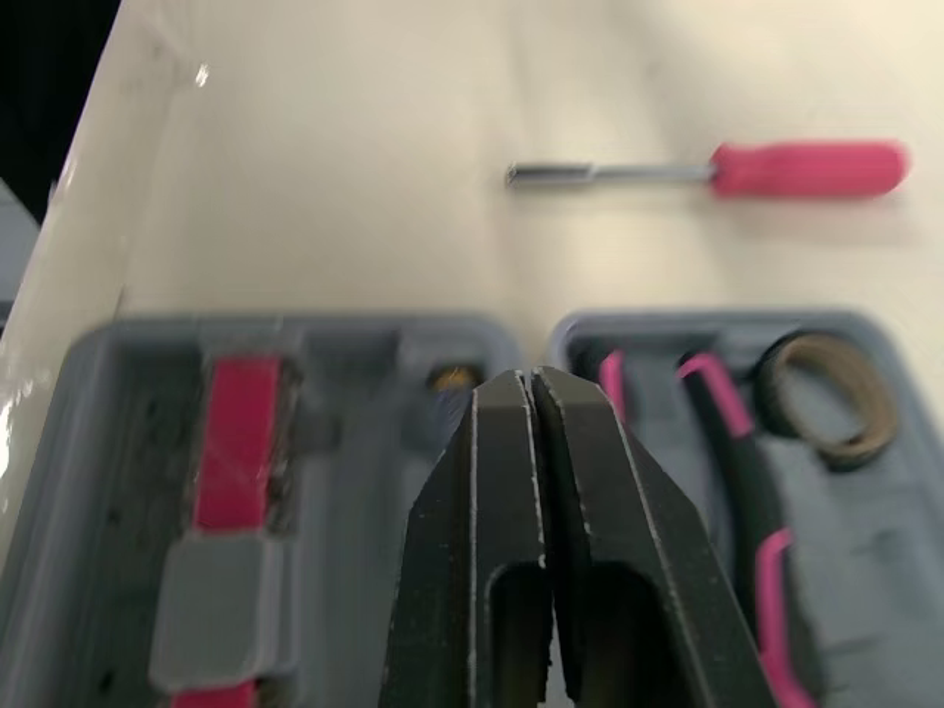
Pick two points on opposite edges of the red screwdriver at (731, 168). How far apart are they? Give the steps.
True size ≈ 16.6 cm
Opposite edges: (509, 168), (906, 168)
Size in the image = 906 - 509 = 397 px
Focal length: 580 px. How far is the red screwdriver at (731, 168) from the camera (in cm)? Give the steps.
Depth = focal length × true size / size in the image = 580 × 16.6 / 397 = 24.3 cm
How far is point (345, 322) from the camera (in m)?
0.17
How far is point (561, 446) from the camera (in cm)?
7.0
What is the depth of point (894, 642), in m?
0.15
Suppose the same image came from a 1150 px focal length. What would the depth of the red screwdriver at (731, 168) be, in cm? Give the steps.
Depth = focal length × true size / size in the image = 1150 × 16.6 / 397 = 48.1 cm
